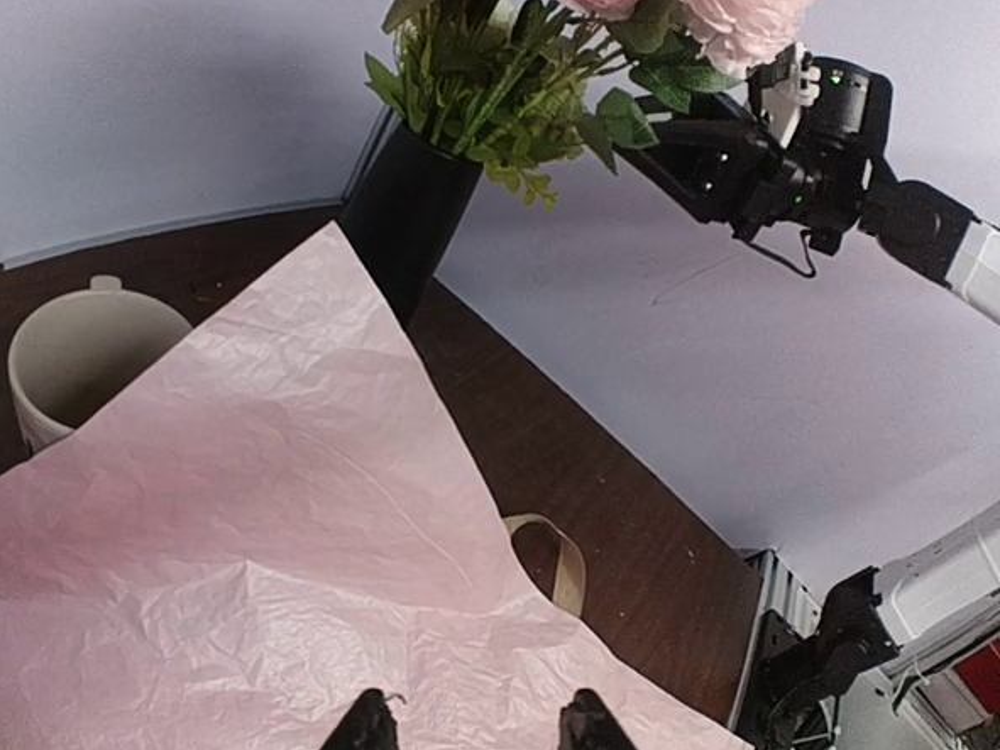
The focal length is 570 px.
### To bring the paper at (264, 539) to the beige ribbon at (569, 588), should the robot move it toward the left or the right side of the image?
Right

### On which side of the black vase at (400, 217) do the gripper's jaws appear in the photo, left or right?
Right

### Which direction on screen, down or up, brings the black vase at (400, 217) to the beige ribbon at (569, 588)?
Down

### If someone dragged the paper at (264, 539) to the beige ribbon at (569, 588), would that drag bring the object closer to the camera or farther from it?
Farther

### Moving forward 57 cm, would the gripper's fingertips go farther than the black vase at (400, 217)? True or false?
True

### In the image, is the paper at (264, 539) down or up with respect to the black vase at (400, 217)?
Down

